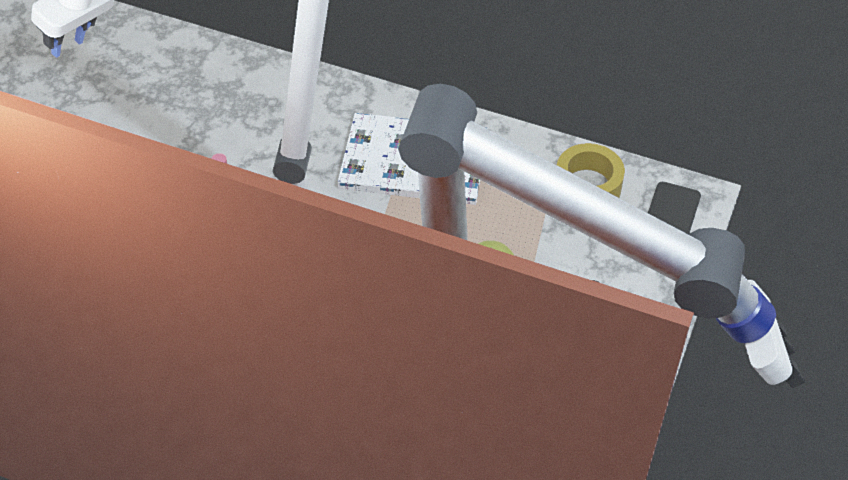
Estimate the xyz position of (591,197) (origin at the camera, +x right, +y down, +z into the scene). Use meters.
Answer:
(0.195, -0.050, 1.566)

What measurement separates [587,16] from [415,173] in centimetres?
141.3

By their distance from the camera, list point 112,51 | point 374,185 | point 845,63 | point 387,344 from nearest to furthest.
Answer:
point 387,344 < point 374,185 < point 112,51 < point 845,63

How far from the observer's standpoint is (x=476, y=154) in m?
1.547

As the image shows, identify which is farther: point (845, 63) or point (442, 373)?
point (845, 63)

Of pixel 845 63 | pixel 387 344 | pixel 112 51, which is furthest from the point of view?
pixel 845 63

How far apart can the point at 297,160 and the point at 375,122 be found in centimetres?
31.0

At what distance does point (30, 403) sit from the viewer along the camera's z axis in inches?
92.14

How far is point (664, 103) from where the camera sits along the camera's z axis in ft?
10.903

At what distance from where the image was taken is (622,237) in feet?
5.160

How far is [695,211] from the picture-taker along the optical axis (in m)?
2.224

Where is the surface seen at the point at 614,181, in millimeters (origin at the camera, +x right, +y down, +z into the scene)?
(314, -96, 2210)

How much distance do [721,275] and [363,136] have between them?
0.895 metres

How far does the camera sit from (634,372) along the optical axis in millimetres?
1559

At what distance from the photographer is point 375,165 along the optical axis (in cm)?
226.9

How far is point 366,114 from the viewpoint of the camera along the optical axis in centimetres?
234.1

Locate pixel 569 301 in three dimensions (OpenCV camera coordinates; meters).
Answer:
(0.163, 0.069, 1.504)

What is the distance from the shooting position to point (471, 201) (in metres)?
2.234

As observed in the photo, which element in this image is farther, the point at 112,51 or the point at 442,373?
the point at 112,51

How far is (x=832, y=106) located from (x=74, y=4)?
82.51 inches

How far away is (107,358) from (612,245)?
34.91 inches

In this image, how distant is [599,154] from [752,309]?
0.671 meters

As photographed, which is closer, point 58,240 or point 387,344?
point 387,344
